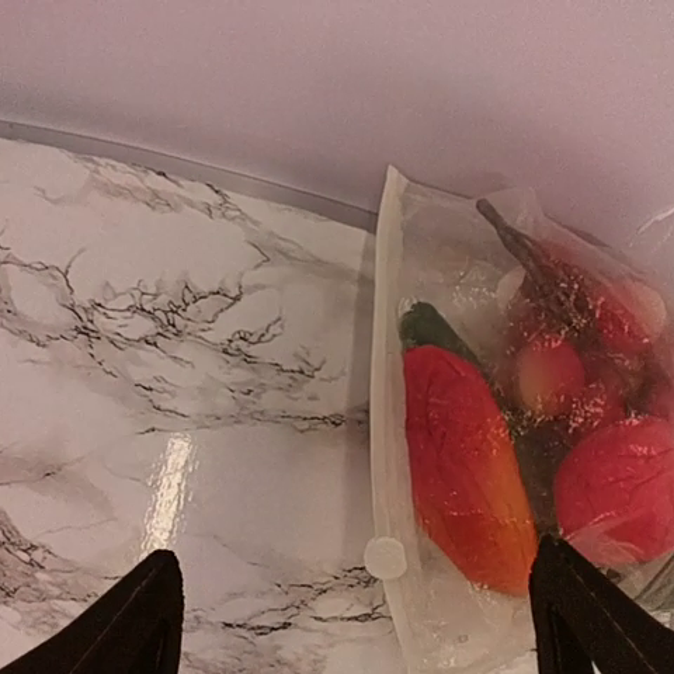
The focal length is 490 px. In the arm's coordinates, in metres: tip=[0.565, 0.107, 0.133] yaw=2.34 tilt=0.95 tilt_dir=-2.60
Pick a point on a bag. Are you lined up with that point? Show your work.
Bag: at (545, 406)
Going straight down, the gripper lands at: (269, 567)
Error right in the image: about 0.107 m
Error up in the image: about 0.063 m
Image right, in the arm's axes = (cos(yaw), sin(yaw)) = (cos(2.34), sin(2.34)) = (-0.696, 0.718)
Image up, in the arm's axes = (-sin(yaw), cos(yaw)) = (-0.718, -0.696)
Move = error right * image right + error up * image up = 0.107 * (-0.696, 0.718) + 0.063 * (-0.718, -0.696) = (-0.120, 0.033) m
Target = tip + move = (0.565, 0.107) + (-0.120, 0.033) = (0.445, 0.140) m
Distance to move = sqrt((-0.120)^2 + 0.033^2) = 0.124 m
Lined up (within 0.02 m)? 0.124 >= 0.02, so no
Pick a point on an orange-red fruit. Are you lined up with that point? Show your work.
Orange-red fruit: at (469, 497)
Going straight down, the gripper lands at: (269, 567)
Error right in the image: about 0.065 m
Error up in the image: about 0.025 m
Image right, in the arm's axes = (cos(yaw), sin(yaw)) = (cos(2.34), sin(2.34)) = (-0.696, 0.718)
Image up, in the arm's axes = (-sin(yaw), cos(yaw)) = (-0.718, -0.696)
Move = error right * image right + error up * image up = 0.065 * (-0.696, 0.718) + 0.025 * (-0.718, -0.696) = (-0.063, 0.029) m
Target = tip + move = (0.565, 0.107) + (-0.063, 0.029) = (0.502, 0.136) m
Distance to move = sqrt((-0.063)^2 + 0.029^2) = 0.069 m
Lined up (within 0.02 m)? 0.069 >= 0.02, so no
